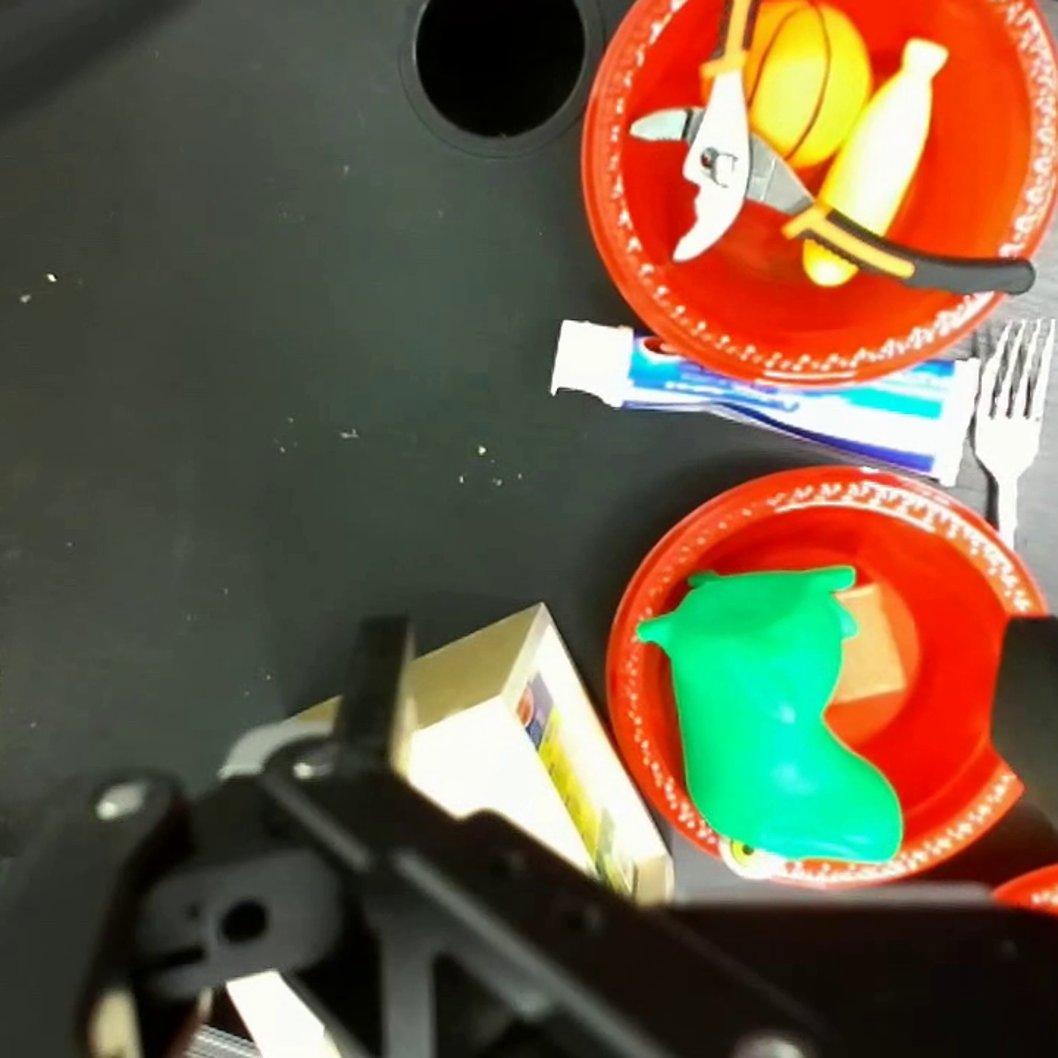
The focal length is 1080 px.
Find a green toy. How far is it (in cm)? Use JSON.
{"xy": [760, 722], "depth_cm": 37.9}
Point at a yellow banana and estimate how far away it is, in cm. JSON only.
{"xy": [876, 156], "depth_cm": 40.1}
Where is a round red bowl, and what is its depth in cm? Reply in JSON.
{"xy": [967, 116], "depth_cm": 41.1}
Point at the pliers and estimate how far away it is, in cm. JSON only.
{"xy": [719, 159], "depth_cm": 40.0}
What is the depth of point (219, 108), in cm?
47.4
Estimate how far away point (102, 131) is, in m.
0.483
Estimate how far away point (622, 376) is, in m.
0.445
